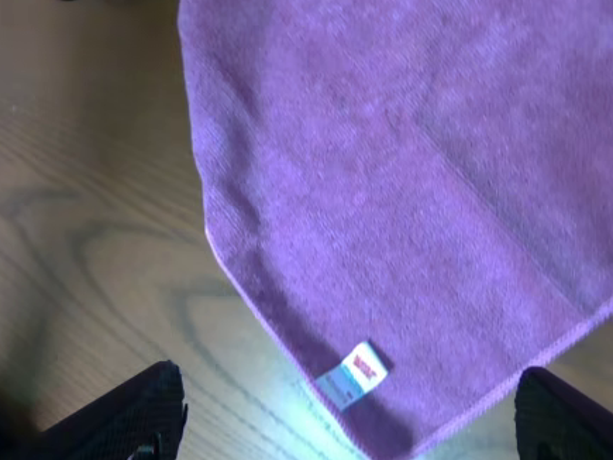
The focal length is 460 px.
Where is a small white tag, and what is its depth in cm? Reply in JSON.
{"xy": [348, 381], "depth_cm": 24.8}
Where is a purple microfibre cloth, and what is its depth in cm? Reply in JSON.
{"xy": [484, 143], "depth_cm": 23.1}
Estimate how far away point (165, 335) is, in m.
0.307
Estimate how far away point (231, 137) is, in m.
0.280
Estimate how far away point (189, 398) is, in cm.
29.5
